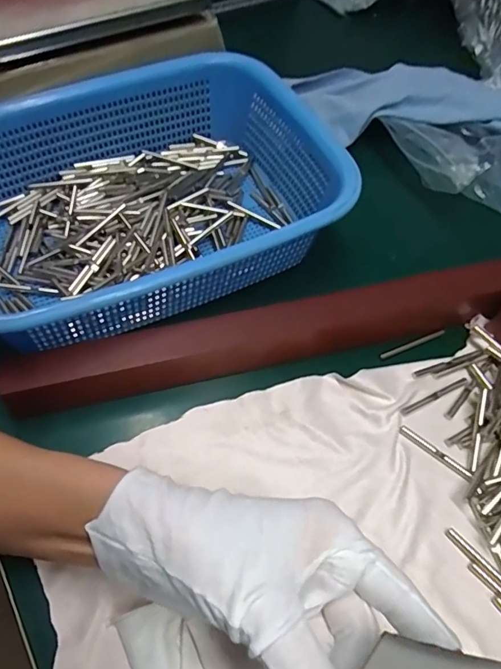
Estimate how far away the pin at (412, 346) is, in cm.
32.1
